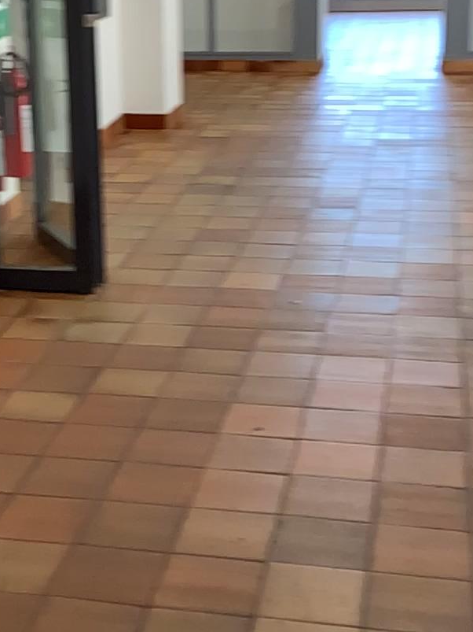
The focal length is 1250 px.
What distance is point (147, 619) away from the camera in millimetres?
2951

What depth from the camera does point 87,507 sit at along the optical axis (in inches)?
136

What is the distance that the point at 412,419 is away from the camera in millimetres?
4023

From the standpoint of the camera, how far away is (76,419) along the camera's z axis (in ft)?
13.3

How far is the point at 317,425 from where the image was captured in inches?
157

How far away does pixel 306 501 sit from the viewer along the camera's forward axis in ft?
11.5
